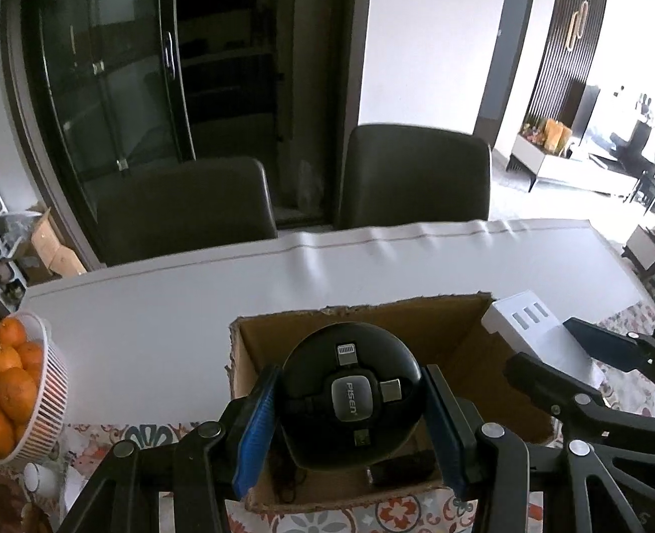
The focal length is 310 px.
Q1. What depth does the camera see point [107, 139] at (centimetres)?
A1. about 108 centimetres

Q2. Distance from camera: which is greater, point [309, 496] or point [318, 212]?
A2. point [318, 212]

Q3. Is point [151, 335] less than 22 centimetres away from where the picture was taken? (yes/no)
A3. no

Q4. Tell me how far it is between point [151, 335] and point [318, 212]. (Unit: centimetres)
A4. about 144 centimetres

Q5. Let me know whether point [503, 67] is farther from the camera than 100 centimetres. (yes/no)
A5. yes

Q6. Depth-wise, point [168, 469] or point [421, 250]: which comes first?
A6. point [168, 469]

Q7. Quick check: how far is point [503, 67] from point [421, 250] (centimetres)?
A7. about 301 centimetres

